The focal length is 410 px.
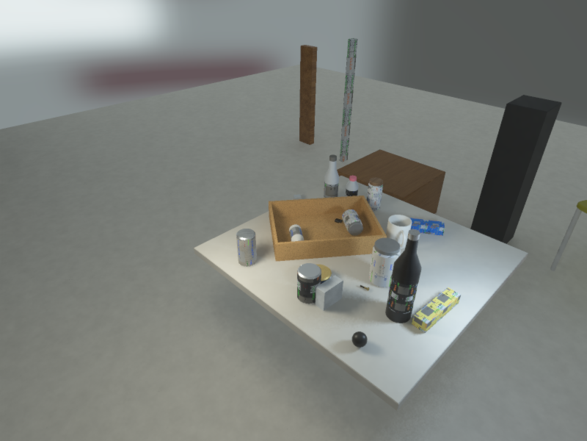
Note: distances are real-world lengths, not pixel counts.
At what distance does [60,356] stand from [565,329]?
247.9 cm

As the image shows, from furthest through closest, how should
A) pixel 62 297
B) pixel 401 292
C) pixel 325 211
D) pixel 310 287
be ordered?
pixel 62 297 > pixel 325 211 > pixel 310 287 > pixel 401 292

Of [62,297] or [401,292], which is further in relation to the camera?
[62,297]

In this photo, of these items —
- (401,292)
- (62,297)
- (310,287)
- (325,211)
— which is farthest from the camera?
(62,297)

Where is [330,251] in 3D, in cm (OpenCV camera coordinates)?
(13.3, 10.9, 145.7)

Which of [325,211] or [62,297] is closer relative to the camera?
[325,211]

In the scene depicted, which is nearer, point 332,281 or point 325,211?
point 332,281

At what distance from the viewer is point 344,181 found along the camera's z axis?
1968mm

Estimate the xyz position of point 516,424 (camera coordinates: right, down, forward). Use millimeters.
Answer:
(901, 821, 1641)

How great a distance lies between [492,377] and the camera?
5.988 ft

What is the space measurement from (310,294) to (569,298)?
1.80 m

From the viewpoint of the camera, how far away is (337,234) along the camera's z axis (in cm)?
158.6

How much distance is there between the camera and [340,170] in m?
2.82

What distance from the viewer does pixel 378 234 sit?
150.8 cm

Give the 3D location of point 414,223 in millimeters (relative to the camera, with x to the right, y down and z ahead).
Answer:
(475, 13, 1591)

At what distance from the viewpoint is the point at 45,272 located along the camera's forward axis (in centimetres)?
241.8

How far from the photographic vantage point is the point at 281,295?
130.6cm

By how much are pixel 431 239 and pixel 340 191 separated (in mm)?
491

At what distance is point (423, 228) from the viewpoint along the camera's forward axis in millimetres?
1591

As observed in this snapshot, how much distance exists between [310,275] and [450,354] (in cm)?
109.9

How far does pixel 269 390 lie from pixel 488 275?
101.7 centimetres

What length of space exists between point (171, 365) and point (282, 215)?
0.88m

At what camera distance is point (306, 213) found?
5.589 feet
